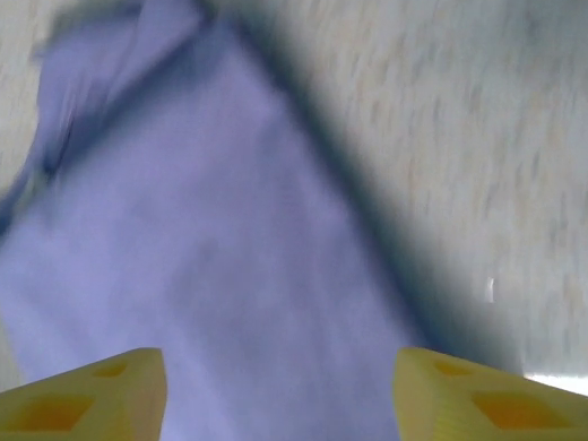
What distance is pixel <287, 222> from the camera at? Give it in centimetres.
17.4 centimetres

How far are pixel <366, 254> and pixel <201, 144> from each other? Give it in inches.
3.0 inches

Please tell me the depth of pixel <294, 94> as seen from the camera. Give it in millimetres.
157 millimetres

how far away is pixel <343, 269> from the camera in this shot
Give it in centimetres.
17.3 centimetres

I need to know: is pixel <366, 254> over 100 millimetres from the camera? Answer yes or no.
yes

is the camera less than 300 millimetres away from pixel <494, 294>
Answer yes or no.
yes

